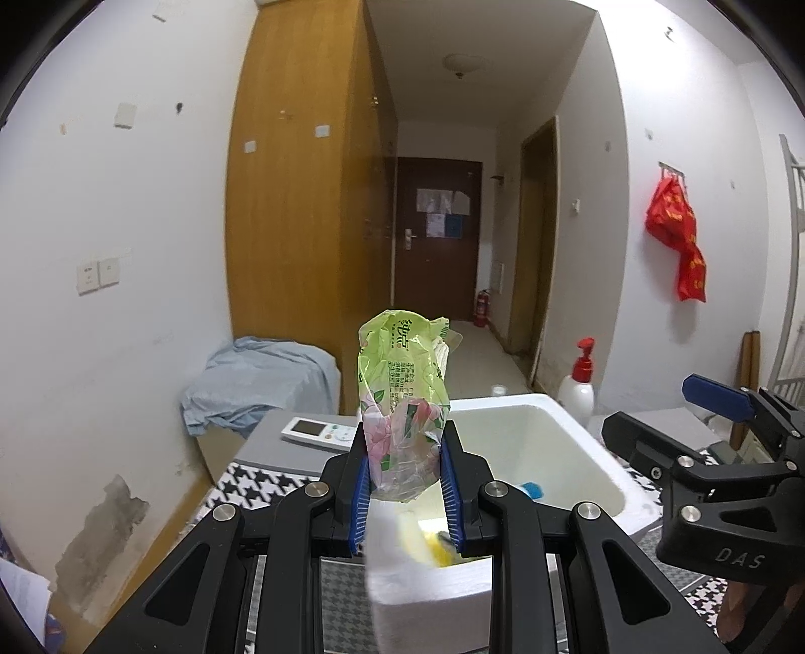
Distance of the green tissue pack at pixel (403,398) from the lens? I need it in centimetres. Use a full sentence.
The green tissue pack at pixel (403,398) appears at a camera distance of 10.9 cm.

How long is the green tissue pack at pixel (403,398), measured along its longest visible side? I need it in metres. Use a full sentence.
At its longest, the green tissue pack at pixel (403,398) measures roughly 0.076 m.

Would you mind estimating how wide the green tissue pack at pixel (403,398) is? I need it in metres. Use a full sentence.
The physical width of the green tissue pack at pixel (403,398) comes out to 0.033 m.

